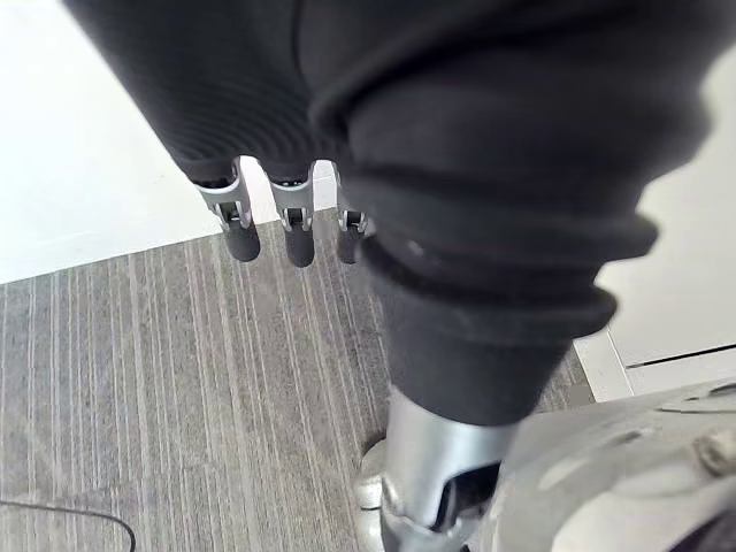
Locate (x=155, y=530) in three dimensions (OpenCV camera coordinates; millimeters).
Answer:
(-364, 402, 571)

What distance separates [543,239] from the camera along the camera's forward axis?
6.0 cm

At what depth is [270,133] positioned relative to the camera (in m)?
0.079

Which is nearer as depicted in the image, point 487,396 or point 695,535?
point 487,396

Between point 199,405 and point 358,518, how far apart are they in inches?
13.22

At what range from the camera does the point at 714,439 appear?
117 millimetres

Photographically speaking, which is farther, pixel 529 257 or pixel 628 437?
pixel 628 437

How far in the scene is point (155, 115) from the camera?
0.076 m

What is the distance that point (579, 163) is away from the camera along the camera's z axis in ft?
0.182

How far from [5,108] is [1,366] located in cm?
53.1

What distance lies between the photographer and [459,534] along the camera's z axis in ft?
0.267

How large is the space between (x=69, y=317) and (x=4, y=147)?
350 mm

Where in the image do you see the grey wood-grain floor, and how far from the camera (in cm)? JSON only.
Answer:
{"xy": [173, 381], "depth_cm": 63.7}

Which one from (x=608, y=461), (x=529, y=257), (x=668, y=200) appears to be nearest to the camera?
(x=529, y=257)

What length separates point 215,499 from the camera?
581mm

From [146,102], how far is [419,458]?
0.315ft

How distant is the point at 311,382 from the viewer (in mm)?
629

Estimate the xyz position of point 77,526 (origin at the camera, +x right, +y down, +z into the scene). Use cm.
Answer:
(-50.2, 40.2, 57.6)
